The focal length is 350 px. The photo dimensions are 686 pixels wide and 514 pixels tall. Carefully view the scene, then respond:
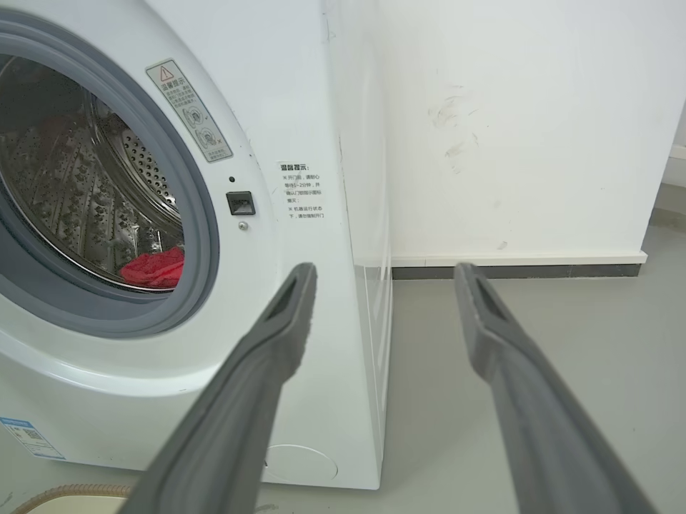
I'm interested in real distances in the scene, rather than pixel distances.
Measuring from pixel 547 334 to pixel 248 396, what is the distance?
84.9 cm

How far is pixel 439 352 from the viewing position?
765 millimetres

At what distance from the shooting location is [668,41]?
60.9 cm

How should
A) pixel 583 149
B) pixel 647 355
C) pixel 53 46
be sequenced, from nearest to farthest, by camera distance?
pixel 53 46, pixel 647 355, pixel 583 149

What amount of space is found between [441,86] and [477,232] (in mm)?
371

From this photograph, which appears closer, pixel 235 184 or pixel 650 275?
pixel 235 184

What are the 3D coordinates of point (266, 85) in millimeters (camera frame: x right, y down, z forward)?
(-53, -121, 252)

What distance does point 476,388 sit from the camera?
67.1 cm

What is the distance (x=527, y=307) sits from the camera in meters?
0.841

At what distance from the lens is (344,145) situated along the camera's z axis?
0.922 feet

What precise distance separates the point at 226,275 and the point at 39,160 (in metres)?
0.405

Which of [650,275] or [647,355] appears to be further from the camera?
[650,275]

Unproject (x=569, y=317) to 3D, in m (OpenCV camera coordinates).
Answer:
(0.539, 0.144, 0.789)

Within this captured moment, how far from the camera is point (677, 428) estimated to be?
527 millimetres

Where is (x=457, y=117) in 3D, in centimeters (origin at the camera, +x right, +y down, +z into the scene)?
(25.7, -31.6, 76.8)

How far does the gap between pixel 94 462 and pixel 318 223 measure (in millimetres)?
618

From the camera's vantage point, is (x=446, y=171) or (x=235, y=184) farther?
(x=446, y=171)

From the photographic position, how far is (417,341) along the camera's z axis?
80.7 centimetres

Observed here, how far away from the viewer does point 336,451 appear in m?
0.479

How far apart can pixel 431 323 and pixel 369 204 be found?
1.634ft

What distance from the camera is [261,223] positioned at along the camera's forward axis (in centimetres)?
33.1

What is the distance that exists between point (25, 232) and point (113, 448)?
1.126 feet

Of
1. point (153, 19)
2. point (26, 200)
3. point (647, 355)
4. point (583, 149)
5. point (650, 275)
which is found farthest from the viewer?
point (650, 275)
